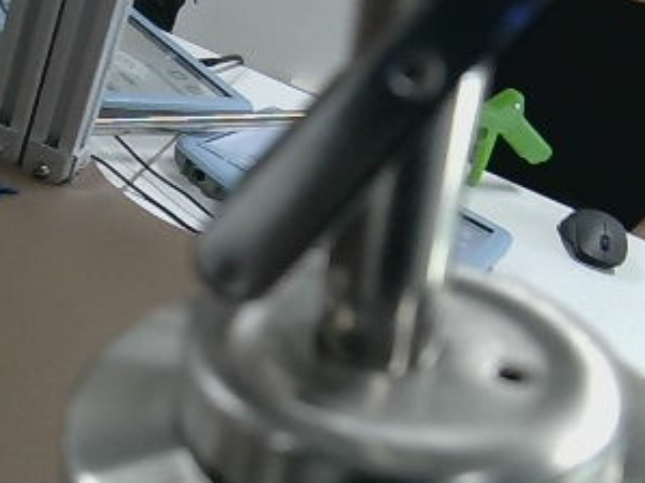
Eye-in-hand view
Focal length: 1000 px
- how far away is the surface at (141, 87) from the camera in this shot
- 100.0 centimetres
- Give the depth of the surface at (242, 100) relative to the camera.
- 106.1 centimetres
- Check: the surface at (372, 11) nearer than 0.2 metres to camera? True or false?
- true
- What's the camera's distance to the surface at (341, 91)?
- 11.9 centimetres
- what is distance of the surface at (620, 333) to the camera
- 101.0 centimetres
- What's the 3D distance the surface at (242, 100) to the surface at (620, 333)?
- 44.4 centimetres
